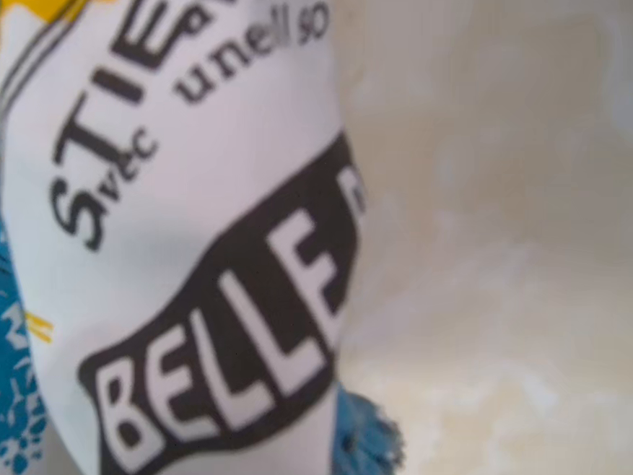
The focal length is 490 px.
**Question:** Quick one: depth of the point at (442, 258)?
Options: 7.6 centimetres | 13.0 centimetres
**Answer:** 13.0 centimetres

**Question:** Quick one: depth of the point at (460, 59)?
Options: 12.1 centimetres | 7.1 centimetres
**Answer:** 12.1 centimetres

**Question:** Quick one: depth of the point at (398, 313)?
Options: 49.1 centimetres | 13.0 centimetres | 25.3 centimetres
**Answer:** 13.0 centimetres

